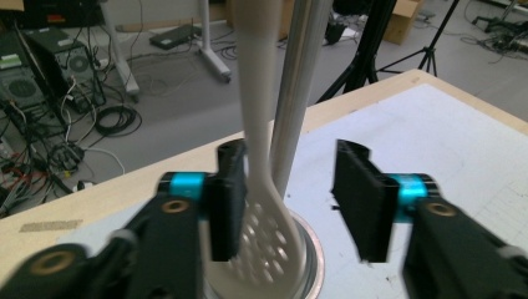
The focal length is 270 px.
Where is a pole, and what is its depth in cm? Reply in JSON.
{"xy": [299, 94], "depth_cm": 15.7}
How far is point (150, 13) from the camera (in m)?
1.638
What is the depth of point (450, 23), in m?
3.283
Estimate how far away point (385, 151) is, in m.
0.471
